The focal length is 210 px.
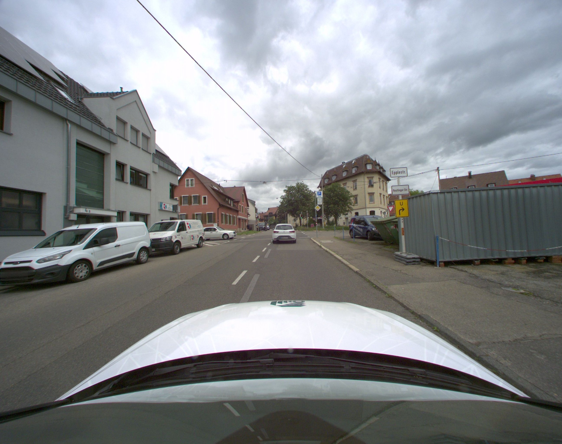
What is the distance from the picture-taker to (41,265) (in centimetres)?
557

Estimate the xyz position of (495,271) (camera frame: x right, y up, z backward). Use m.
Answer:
(5.29, -1.26, -5.29)

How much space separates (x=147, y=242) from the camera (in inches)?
368

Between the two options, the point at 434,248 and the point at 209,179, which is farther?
the point at 209,179

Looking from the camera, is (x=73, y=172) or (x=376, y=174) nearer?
(x=73, y=172)

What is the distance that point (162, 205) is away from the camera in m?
17.1

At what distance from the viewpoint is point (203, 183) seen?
3120cm

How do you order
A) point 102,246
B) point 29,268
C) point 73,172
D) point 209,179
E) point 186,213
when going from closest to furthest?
point 29,268 → point 102,246 → point 73,172 → point 186,213 → point 209,179

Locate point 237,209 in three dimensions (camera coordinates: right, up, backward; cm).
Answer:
(-908, 224, -4058)

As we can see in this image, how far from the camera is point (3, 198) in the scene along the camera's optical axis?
7.83m

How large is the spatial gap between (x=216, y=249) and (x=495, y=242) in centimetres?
1233

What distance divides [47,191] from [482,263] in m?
16.5

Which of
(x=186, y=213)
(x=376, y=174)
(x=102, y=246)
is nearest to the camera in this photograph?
(x=102, y=246)

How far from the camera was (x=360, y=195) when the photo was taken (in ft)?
146

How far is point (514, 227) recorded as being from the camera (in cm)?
608

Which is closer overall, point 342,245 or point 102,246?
point 102,246

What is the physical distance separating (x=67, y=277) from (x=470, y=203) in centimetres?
1174

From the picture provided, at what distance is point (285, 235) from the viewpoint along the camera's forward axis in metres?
14.5

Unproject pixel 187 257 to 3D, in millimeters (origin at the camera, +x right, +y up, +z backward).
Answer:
(-4774, -1749, -10275)

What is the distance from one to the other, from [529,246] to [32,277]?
13.8 metres

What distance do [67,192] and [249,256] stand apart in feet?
29.6

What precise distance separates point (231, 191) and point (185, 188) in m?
12.4

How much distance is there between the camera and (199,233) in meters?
14.4
